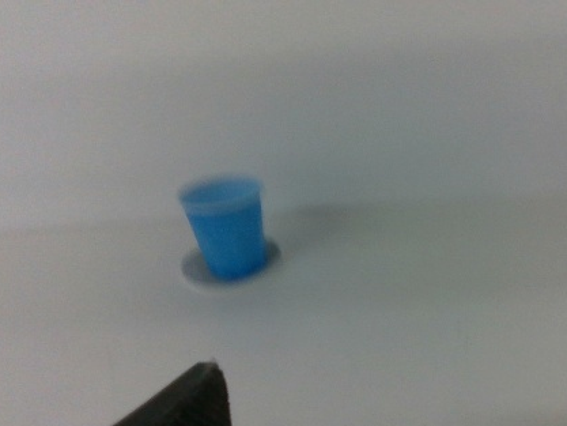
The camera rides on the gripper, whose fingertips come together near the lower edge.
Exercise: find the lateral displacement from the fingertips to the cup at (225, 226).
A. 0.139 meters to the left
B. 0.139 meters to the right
A
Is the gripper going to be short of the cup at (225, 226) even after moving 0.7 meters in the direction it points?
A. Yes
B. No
B
